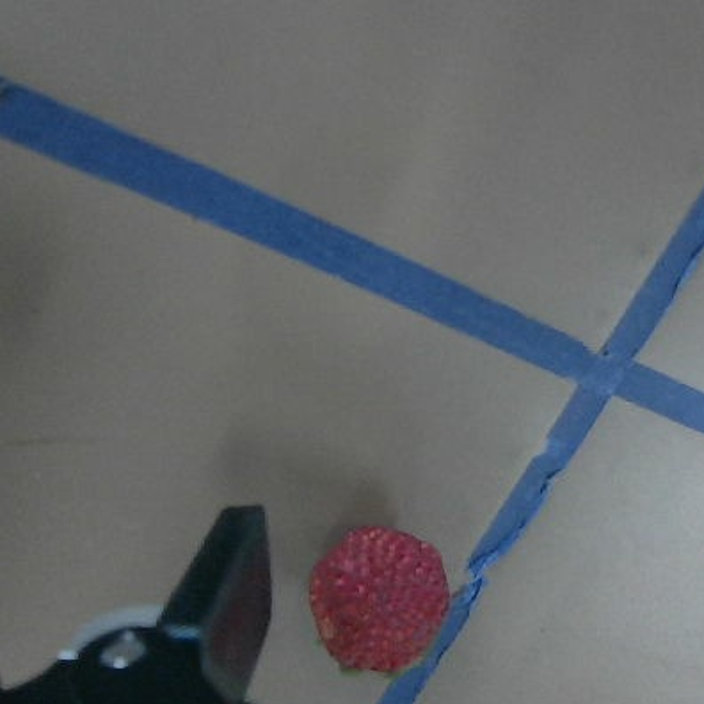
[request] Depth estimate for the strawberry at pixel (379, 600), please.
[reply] 173mm
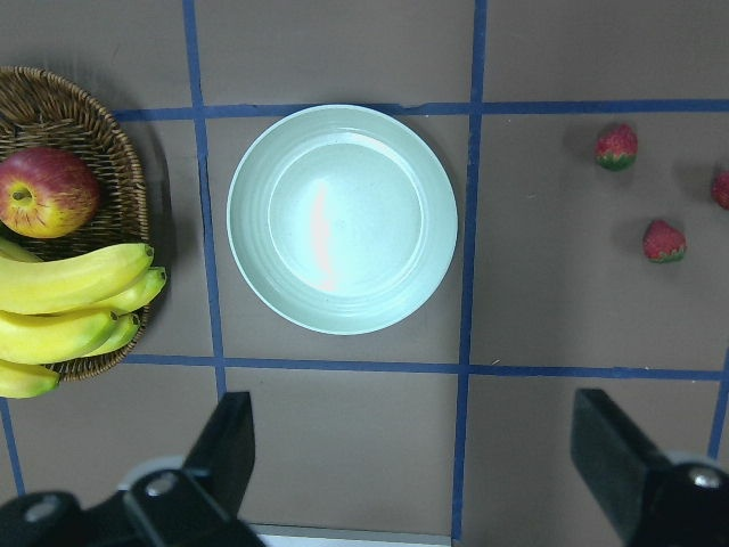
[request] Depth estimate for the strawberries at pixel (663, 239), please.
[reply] 437mm
